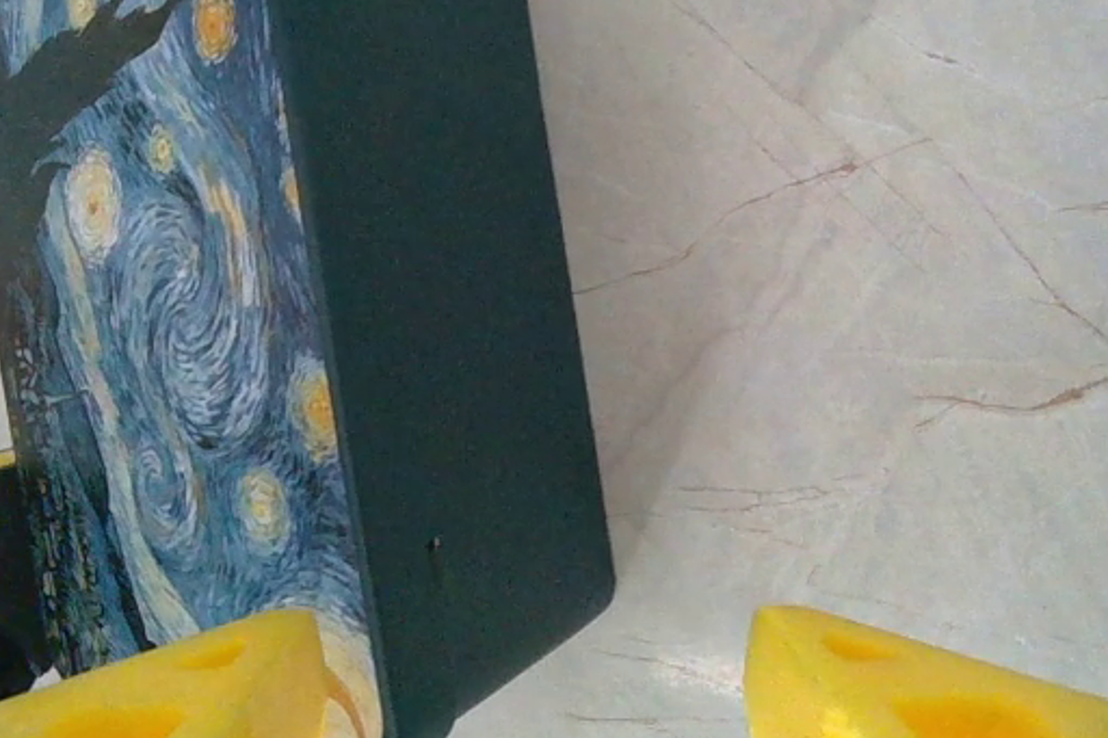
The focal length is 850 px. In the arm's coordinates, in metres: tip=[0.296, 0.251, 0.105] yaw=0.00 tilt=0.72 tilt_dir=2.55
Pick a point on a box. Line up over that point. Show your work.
Box: pixel (247, 78)
Going straight down, the gripper lands at: (809, 475)
Error right in the picture ≈ -0.068 m
Error up in the picture ≈ 0.074 m
Picture right, in the arm's axes = (cos(yaw), sin(yaw)) = (cos(0.00), sin(0.00)) = (1.000, 0.000)
Picture up, in the arm's axes = (-sin(yaw), cos(yaw)) = (0.000, 1.000)
Move = error right × picture right + error up × picture up = -0.068 × (1.000, 0.000) + 0.074 × (0.000, 1.000) = (-0.068, 0.074) m
New position = tip + move = (0.296, 0.251) + (-0.068, 0.074) = (0.228, 0.325) m
Length of the move = √((-0.068)² + 0.074²) = 0.100 m
Lined up before the move (within 0.02 m)? 0.100 ≥ 0.02, so no
